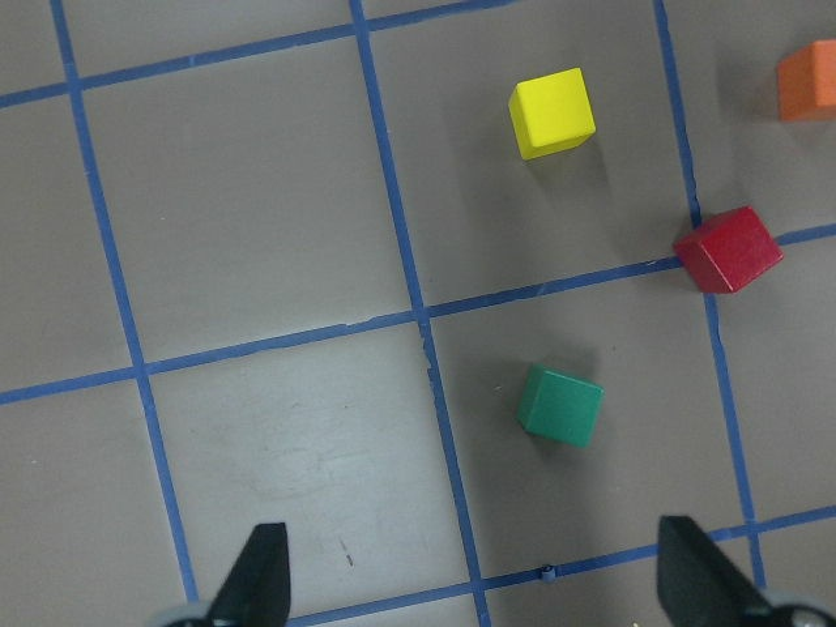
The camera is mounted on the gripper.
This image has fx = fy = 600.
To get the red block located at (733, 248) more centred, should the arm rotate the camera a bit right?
Yes

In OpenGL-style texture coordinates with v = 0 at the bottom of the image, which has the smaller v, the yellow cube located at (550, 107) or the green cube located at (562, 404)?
The green cube

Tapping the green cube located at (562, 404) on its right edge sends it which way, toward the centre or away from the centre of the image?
Toward the centre

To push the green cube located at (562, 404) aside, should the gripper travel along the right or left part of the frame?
Right

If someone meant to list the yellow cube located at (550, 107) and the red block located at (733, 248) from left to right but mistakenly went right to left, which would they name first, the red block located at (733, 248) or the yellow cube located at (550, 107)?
The red block

